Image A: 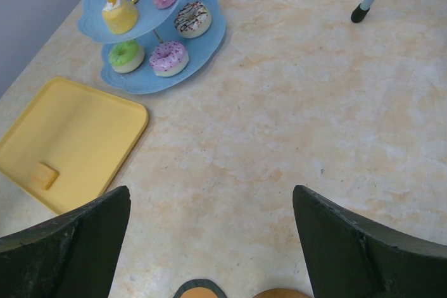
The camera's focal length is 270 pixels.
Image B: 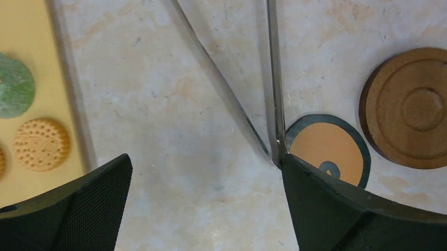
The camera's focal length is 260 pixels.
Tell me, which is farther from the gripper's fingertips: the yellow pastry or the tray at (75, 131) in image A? The tray
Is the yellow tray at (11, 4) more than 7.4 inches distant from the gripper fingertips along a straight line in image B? Yes
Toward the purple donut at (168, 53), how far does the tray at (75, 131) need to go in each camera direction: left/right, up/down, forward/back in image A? 7.1 inches to the right; 5.2 inches up; 1.4 inches back
